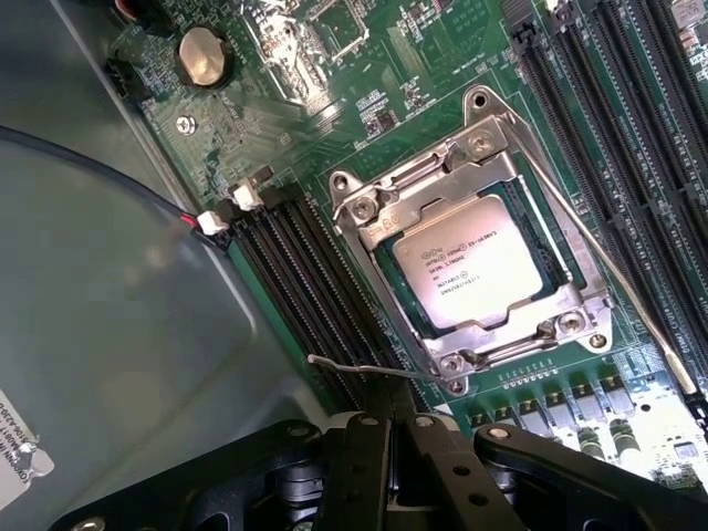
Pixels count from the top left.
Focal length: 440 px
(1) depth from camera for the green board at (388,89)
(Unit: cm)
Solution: 15.0 centimeters
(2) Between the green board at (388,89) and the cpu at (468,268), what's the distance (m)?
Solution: 0.068 meters
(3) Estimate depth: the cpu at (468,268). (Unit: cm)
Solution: 15.4 centimeters
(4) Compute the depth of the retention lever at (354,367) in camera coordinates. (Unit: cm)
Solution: 19.0 centimeters
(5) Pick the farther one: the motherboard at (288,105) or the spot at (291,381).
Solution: the spot at (291,381)
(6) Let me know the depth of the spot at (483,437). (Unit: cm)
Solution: 10.2 centimeters
